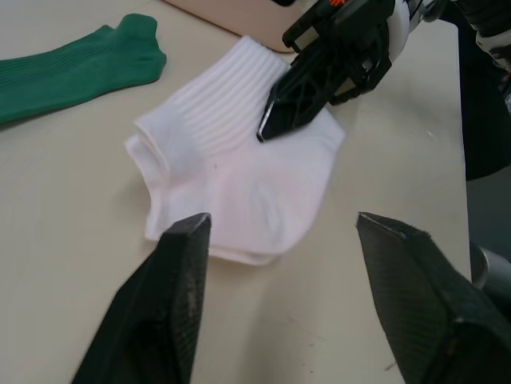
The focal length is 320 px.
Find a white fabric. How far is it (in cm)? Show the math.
Position in the image: (201, 159)
Edges: (175, 93), (292, 246)
Size in the image = sqrt((292 - 175)^2 + (246 - 93)^2) = 193 px
Real size: about 9.8 cm
Distance = focal length * real size / size in the image = 320 * 9.8 / 193 = 16.2 cm
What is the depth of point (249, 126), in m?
0.17
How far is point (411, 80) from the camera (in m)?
0.37
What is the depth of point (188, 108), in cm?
16.6
